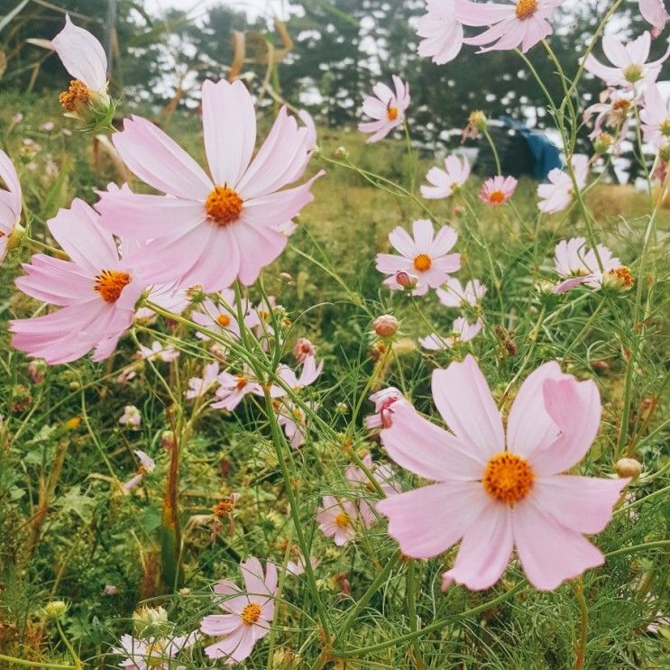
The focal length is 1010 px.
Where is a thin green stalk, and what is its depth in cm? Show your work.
Pixel: (296, 516)
Edge pixels: (265, 390), (328, 642)
Size in the image = √((328 − 265)² + (642 − 390)²) = 260 px
True size ≈ 9.6 cm
Depth = focal length × true size / size in the image = 1010 × 9.6 / 260 = 37.3 cm
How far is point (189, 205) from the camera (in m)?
0.347
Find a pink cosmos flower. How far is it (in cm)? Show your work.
Pixel: (501, 478)
Edge pixels: (382, 438), (610, 514)
Size in the image = √((610 − 382)² + (514 − 438)²) = 240 px
True size ≈ 7.3 cm
Depth = focal length × true size / size in the image = 1010 × 7.3 / 240 = 30.7 cm
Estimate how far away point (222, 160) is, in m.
0.354
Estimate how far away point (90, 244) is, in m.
0.368
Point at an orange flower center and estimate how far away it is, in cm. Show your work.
Pixel: (508, 478)
Edge pixels: (489, 460), (527, 494)
Size in the image = √((527 − 489)² + (494 − 460)²) = 51 px
True size ≈ 1.6 cm
Depth = focal length × true size / size in the image = 1010 × 1.6 / 51 = 31.7 cm
